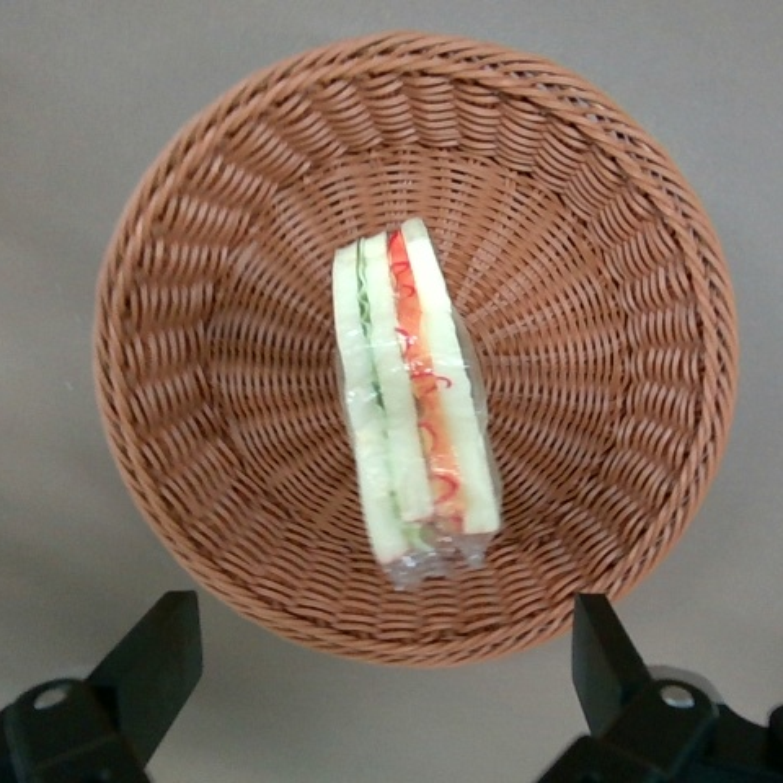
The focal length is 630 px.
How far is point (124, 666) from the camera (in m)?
0.115
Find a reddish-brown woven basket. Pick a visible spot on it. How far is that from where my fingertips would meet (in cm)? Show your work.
Where the fingertips would meet: at (391, 602), depth ≈ 16.3 cm
Reddish-brown woven basket: at (588, 276), depth ≈ 31.4 cm
Ahead = object depth - fingertip depth = 31.4 - 16.3 = 15.1 cm
Right of the fingertips ≈ 8.6 cm
Down from the fingertips ≈ -11.4 cm
Straight-line distance = √(ahead² + right² + down²) = √(15.1² + 8.6² + (-11.4)²) = 20.8 cm
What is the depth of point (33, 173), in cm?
32.1
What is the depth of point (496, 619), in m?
0.324
